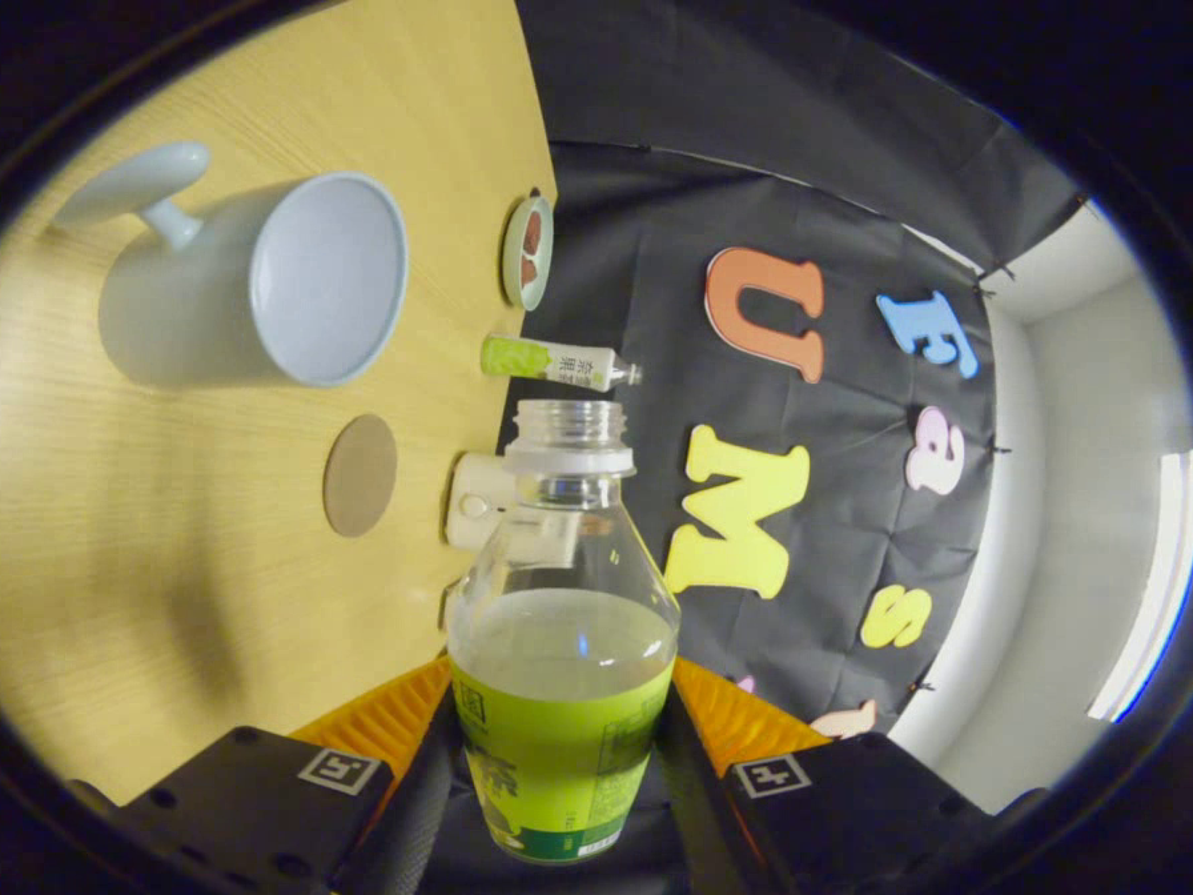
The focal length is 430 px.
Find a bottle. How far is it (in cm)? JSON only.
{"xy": [562, 639], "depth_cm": 9.6}
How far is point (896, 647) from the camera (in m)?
0.85
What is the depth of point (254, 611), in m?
0.21
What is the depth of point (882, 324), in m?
0.73
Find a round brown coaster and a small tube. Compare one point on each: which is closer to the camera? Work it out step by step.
Round brown coaster: at (360, 474), depth ≈ 33.1 cm
Small tube: at (555, 360), depth ≈ 50.5 cm
Compare the depths: 33.1 < 50.5
Answer: round brown coaster
